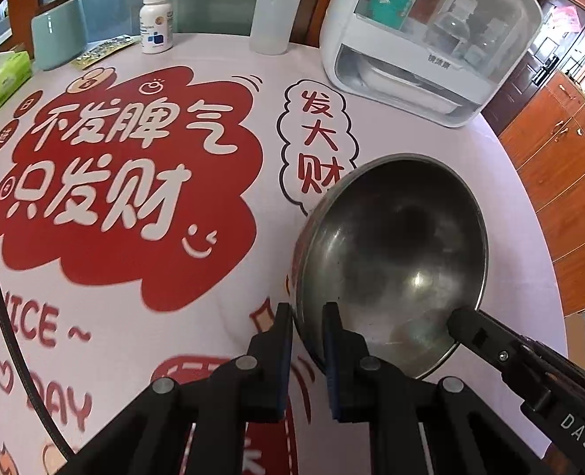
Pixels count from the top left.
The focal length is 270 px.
> Using depth, how far is the point at (379,150) from the point at (220,400)? (Unit: cm)
~28.7 cm
> Looking at this photo, what's the depth of the point at (143,427)? (Unit: cm)
~5.1 cm
> 3 cm: is the point at (220,400) farther than that from the camera? Yes or no?
yes
> How far apart, point to point, are the point at (425,84) and the point at (482,313)? (Unit: cm)
~30.6 cm
> What is the distance between the camera and the point at (379,150)? (Unit: cm)
~28.2 cm
> the point at (482,313) or the point at (425,84) nearer to camera
the point at (482,313)
